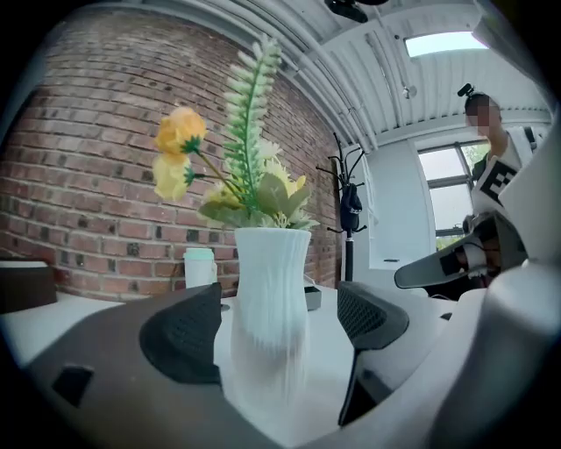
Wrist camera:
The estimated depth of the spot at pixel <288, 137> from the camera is 83.9 cm.
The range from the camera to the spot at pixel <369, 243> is 96.4 cm.
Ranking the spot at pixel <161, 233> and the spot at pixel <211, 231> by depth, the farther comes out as the spot at pixel <211, 231>.
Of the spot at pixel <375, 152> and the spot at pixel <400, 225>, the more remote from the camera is the spot at pixel <375, 152>.
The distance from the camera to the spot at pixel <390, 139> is 173.7 cm.
